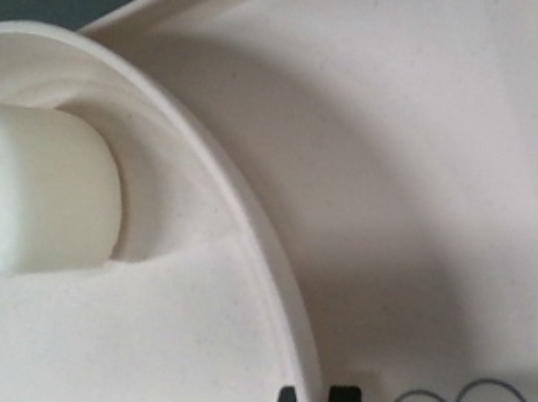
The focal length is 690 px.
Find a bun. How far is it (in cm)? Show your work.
Location: (6, 187)
Edges: (4, 272), (15, 106)
Apparent span = sqrt((15 - 4)^2 + (272 - 106)^2) = 166 px
True span ≈ 3.7 cm
Distance from the camera = focal length * true span / apparent span = 690 * 3.7 / 166 = 15.4 cm
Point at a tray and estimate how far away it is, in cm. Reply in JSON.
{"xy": [487, 177], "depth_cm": 16.7}
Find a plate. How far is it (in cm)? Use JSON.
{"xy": [48, 369], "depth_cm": 19.1}
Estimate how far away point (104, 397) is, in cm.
18.5
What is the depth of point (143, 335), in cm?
17.7
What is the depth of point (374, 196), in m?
0.181
